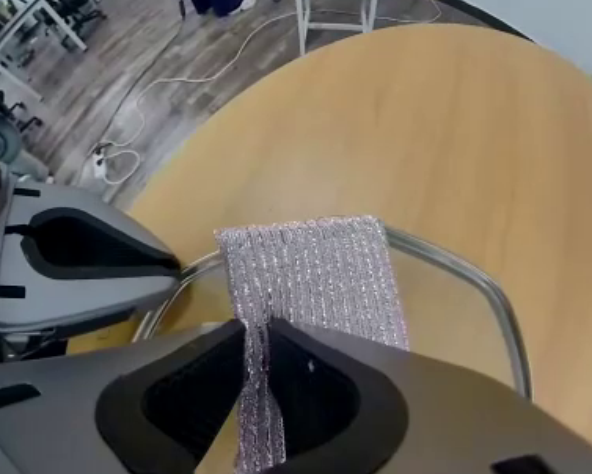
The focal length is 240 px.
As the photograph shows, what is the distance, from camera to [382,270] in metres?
0.13

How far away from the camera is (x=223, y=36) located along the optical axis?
116.2 cm

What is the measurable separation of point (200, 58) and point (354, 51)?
1.46m

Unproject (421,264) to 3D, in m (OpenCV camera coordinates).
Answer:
(0.080, 0.018, 0.147)

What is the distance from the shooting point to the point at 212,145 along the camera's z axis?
17.5 centimetres

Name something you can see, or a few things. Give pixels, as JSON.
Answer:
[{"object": "silvery mesh scrub cloth", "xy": [311, 275]}]

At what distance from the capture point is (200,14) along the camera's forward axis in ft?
4.08

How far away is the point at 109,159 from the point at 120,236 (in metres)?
1.39

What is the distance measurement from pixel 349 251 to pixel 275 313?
0.05 meters

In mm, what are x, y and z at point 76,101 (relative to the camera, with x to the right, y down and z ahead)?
(-1692, -1036, 1185)

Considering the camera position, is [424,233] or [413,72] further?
[413,72]

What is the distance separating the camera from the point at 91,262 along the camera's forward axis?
11.7 centimetres

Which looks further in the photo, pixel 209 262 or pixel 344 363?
pixel 209 262

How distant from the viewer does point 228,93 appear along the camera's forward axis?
107.3 centimetres

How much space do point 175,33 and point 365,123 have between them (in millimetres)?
1963

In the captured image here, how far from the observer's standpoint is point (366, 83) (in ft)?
0.59

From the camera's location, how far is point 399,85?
0.18 m

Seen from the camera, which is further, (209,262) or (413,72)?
(413,72)
